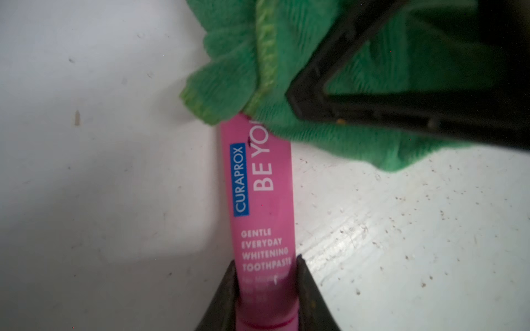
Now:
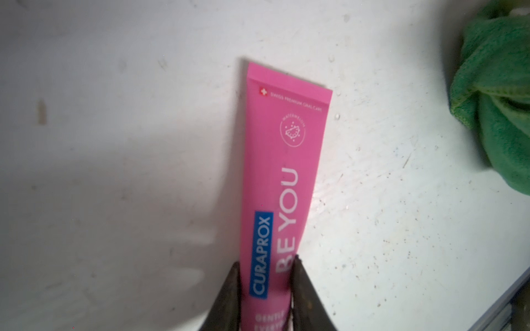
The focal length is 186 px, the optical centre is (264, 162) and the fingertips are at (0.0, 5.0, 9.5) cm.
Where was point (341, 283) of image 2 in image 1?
[355, 252]
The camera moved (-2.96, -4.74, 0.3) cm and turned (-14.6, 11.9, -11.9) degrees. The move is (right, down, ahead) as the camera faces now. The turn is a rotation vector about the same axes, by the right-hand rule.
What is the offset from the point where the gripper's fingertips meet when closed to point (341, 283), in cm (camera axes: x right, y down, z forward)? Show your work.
Match in image 1: (355, 252)
Lens distortion: small
Corrected for the turn = (355, 252) rotated by (14.6, -11.9, 11.9) degrees = (293, 206)
Shift in y = 206 - 283 = -77 px
Pixels from centre = 206 - 162 = 44 px
Depth = (focal length * move down - pixels from centre * move ahead) / shift = (186 * (-4.74) - 44 * 0.3) / (-77) = (-881.64 - 13.2) / (-77) = -894.84 / (-77) = 11.6 cm
Right of the camera: about 4.9 cm
Down from the camera: about 7.1 cm
From the fingertips = (right, down, depth) - fingertips = (4.9, 7.1, 11.6) - (0.0, 5.0, 9.5) = (4.9, 2.1, 2.1) cm
Between the fingers? no
